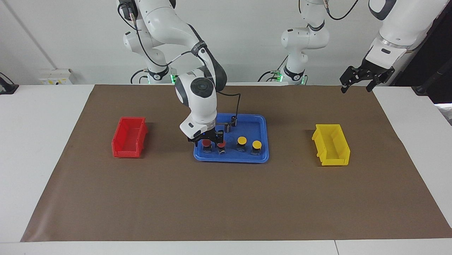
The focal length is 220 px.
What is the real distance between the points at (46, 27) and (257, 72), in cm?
163.8
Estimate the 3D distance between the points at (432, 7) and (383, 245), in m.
0.77
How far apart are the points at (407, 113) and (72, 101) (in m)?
1.79
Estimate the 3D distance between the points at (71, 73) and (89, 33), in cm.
48.2
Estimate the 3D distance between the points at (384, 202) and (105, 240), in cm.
108.3
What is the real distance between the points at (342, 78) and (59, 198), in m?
1.14
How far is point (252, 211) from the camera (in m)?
0.84
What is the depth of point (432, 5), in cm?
46.8
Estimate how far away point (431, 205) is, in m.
0.88
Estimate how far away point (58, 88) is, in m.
1.21
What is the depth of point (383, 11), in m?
0.55
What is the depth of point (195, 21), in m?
1.57
